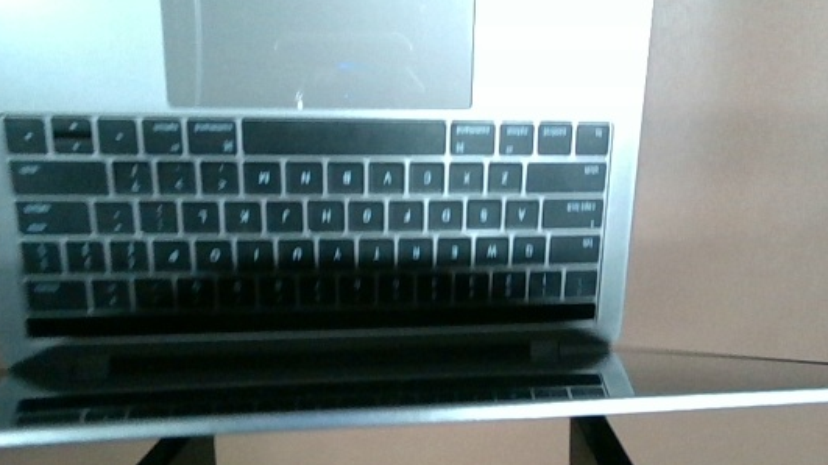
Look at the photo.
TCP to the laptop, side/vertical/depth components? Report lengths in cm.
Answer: I'd say 4.7 cm to the left, 8.0 cm up and 11.5 cm forward.
